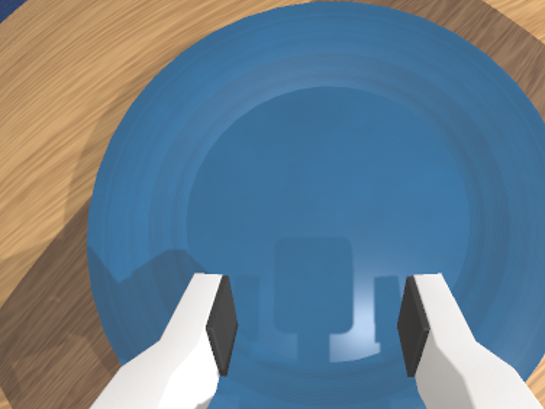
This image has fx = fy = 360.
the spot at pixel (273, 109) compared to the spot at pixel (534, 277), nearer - the spot at pixel (534, 277)
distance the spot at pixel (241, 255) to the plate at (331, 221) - 5.0 cm
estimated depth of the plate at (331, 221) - 18.2 cm
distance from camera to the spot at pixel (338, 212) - 18.3 cm
